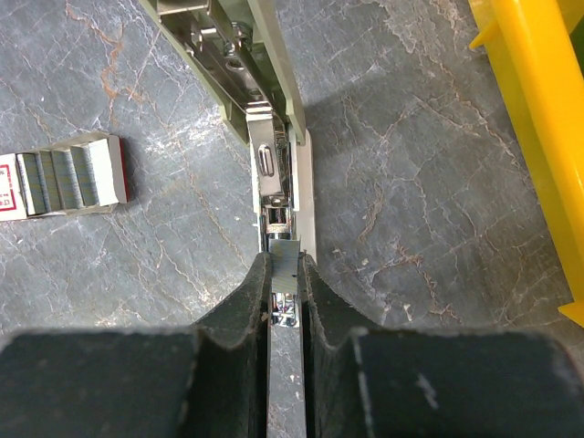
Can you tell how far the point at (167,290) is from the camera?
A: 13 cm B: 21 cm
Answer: B: 21 cm
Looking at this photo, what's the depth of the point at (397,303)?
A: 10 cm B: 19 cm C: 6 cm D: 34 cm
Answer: B: 19 cm
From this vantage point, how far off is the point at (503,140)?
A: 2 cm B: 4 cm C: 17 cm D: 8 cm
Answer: C: 17 cm
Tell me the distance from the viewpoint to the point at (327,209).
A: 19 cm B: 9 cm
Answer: A: 19 cm
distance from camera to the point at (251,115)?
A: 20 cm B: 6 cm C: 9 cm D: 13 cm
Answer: D: 13 cm
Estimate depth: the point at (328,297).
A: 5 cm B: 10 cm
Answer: B: 10 cm
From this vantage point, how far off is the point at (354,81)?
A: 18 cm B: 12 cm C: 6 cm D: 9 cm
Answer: A: 18 cm
